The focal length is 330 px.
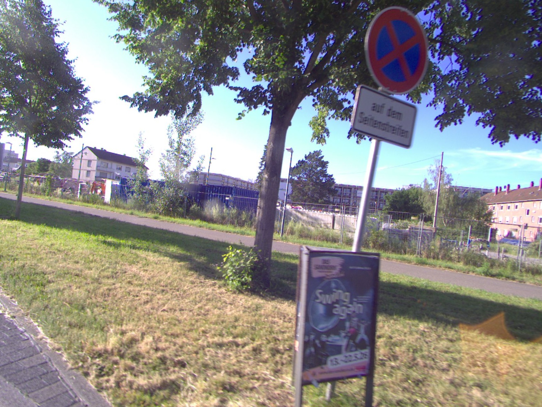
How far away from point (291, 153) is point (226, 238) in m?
5.38

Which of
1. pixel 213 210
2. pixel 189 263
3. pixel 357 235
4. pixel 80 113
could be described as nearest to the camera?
pixel 189 263

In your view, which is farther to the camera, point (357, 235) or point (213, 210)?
point (213, 210)

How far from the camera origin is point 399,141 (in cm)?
253

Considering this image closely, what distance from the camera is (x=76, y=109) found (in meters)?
11.5

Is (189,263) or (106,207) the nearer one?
(189,263)

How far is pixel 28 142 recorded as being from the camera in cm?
1143

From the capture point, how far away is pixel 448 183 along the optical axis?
5642 centimetres

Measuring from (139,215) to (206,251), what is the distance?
12.8 metres

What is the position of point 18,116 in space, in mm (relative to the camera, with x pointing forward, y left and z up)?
(11524, 9002, 2970)

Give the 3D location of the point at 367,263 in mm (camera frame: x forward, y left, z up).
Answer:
(12520, -3536, -2133)

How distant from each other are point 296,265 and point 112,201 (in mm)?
20209

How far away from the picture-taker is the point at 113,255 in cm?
763

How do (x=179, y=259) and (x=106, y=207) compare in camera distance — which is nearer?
(x=179, y=259)

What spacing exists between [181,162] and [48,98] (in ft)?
40.3

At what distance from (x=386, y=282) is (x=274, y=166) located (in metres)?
4.36

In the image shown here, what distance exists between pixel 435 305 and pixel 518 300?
3028 mm

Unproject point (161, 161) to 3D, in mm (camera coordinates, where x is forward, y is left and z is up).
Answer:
(21840, 7278, 2685)

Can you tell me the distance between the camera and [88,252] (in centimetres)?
730

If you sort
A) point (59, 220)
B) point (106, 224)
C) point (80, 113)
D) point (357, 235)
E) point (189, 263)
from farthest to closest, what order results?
point (357, 235) > point (106, 224) > point (59, 220) > point (80, 113) > point (189, 263)

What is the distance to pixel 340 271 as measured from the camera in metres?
9.76

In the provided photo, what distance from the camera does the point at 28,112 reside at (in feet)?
36.8

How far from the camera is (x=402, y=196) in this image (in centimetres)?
7743
